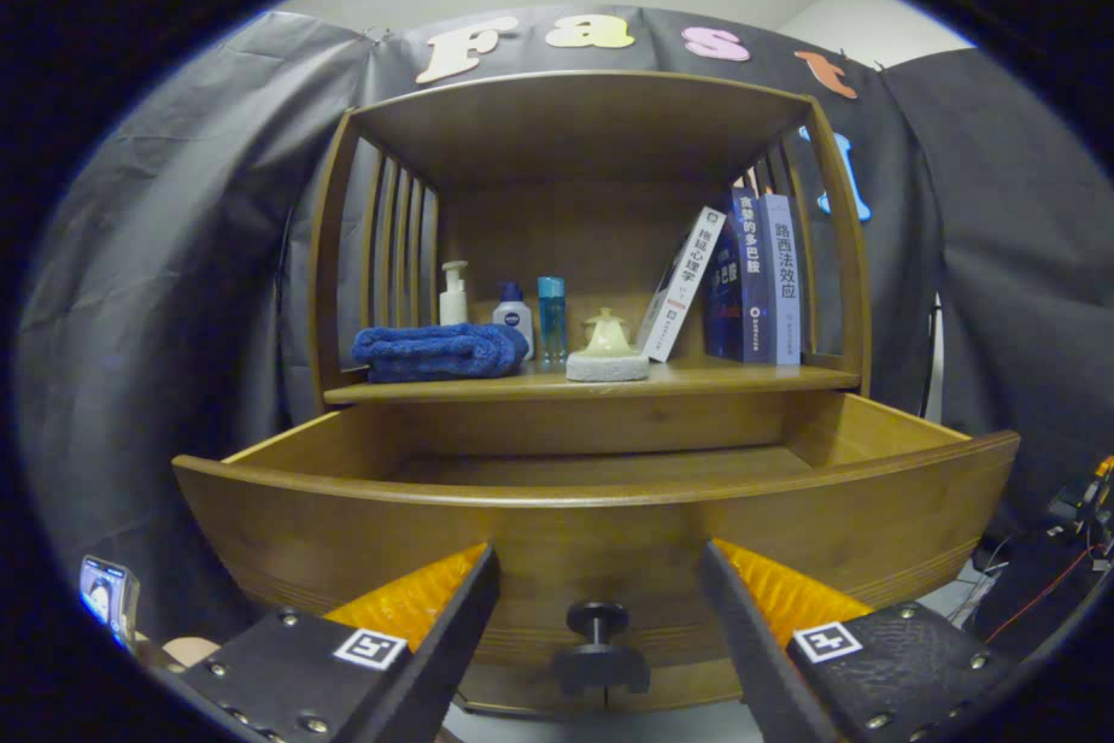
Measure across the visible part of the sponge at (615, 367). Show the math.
Physical size ≈ 7.0 cm
Edges: (567, 366), (649, 369)
Apparent size = √((649 - 567)² + (369 - 366)²) = 82 px
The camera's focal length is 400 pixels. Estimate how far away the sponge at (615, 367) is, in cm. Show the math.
Distance from the camera = focal length · physical size / apparent size = 400 · 7.0 / 82 = 34.1 cm
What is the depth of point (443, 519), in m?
0.138
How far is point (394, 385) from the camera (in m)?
0.360
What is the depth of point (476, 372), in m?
0.379
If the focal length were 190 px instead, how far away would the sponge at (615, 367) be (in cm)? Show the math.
Distance from the camera = focal length · physical size / apparent size = 190 · 7.0 / 82 = 16.2 cm
